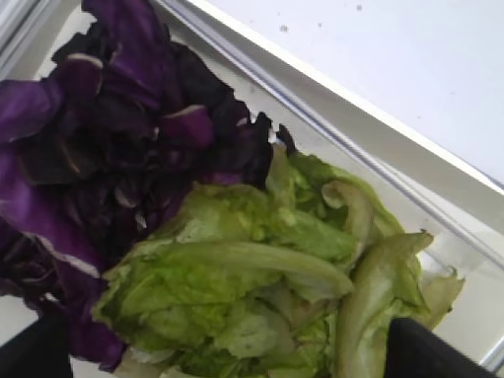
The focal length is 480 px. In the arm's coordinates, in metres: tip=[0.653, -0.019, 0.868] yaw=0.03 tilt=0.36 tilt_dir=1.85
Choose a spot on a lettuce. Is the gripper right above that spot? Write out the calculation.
Lettuce: pixel (265, 306)
Where the gripper would land: (241, 306)
Error right in the picture ≈ 0.009 m
Error up in the picture ≈ -0.001 m
Picture right, in the arm's axes = (cos(yaw), sin(yaw)) = (cos(0.03), sin(0.03)) = (1.000, 0.030)
Picture up, in the arm's axes = (-sin(yaw), cos(yaw)) = (-0.030, 1.000)
Move = error right × picture right + error up × picture up = 0.009 × (1.000, 0.030) + (-0.001) × (-0.030, 1.000) = (0.009, -0.001) m
Goal = tip + move = (0.653, -0.019) + (0.009, -0.001) = (0.662, -0.020) m
Length of the move = √(0.009² + (-0.001)²) = 0.009 m
Lined up (within 0.02 m)? 0.009 < 0.02, so yes
